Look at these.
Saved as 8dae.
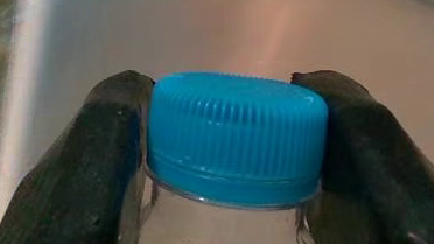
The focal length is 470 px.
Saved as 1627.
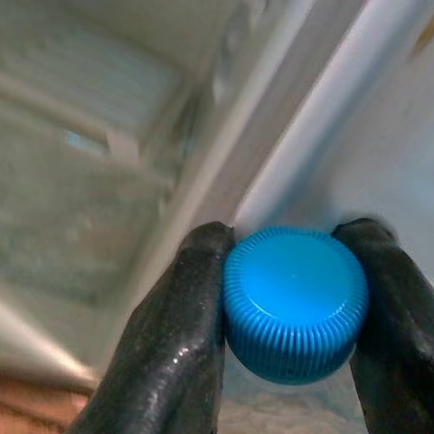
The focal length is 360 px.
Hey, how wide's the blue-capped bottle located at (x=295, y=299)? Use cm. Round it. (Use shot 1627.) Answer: About 3 cm.
